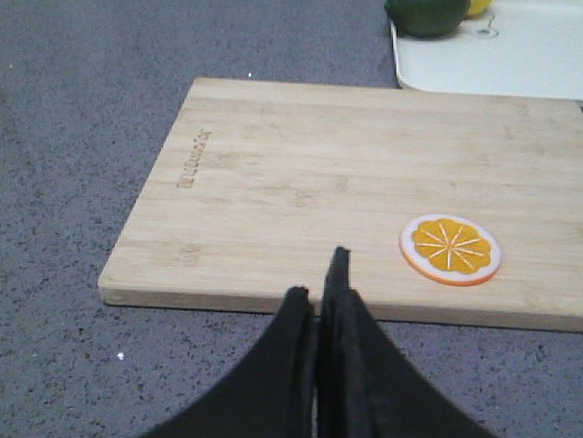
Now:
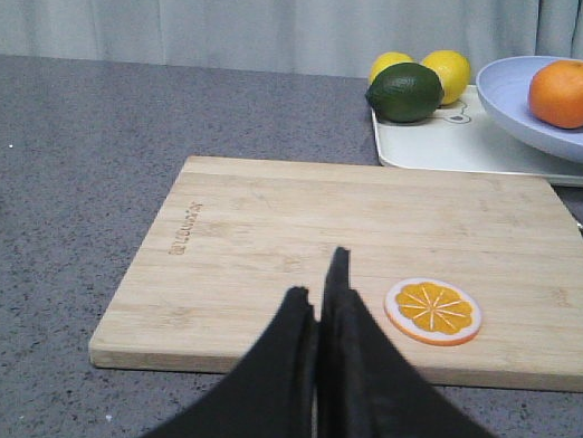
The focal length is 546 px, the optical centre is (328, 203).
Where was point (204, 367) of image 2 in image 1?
[216, 305]
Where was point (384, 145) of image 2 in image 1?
[403, 64]
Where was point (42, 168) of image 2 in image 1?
[44, 90]
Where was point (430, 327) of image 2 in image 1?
[447, 267]
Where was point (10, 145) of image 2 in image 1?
[10, 66]
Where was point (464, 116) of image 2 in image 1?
[491, 29]
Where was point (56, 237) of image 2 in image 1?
[61, 167]
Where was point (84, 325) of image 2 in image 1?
[93, 261]
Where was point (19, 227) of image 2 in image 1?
[23, 156]
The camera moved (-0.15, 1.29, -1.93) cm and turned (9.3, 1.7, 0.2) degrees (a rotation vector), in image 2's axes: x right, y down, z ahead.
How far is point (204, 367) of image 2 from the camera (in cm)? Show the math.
Same point in image 1: (216, 305)
Lens distortion: small
Corrected for the turn = (216, 305) rotated by (-9.3, -1.7, -0.2) degrees = (194, 402)
Disparity in y = 402 - 367 = 35 px
Pixels from centre = 402 - 203 = 199 px
Depth = (focal length × move down - pixels from centre × move ahead) / disparity = (546 × 1.29 - 199 × (-1.93)) / 35 = (704.34 - (-384.07)) / 35 = 1088.41 / 35 = 31.1 cm
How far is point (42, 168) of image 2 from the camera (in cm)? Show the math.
Same point in image 1: (44, 90)
Lens distortion: small
Corrected for the turn = (44, 90) rotated by (-9.3, -1.7, -0.2) degrees = (29, 180)
Disparity in x = 29 - 42 = -13 px
Pixels from centre = 29 - 328 = -299 px
Depth = (focal length × move right - pixels from centre × move ahead) / disparity = (546 × (-0.15) - (-299) × (-1.93)) / (-13) = (-81.9 - 577.07) / (-13) = -658.97 / (-13) = 50.7 cm
